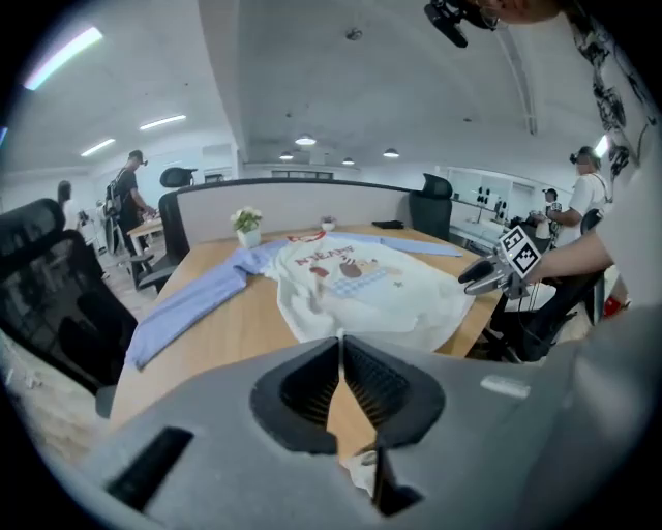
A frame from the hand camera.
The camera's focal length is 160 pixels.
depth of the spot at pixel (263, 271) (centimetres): 38.7
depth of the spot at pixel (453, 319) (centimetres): 26.4
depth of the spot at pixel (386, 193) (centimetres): 96.6
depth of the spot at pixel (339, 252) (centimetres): 53.9
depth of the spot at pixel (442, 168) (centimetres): 466.3
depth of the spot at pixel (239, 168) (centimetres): 402.1
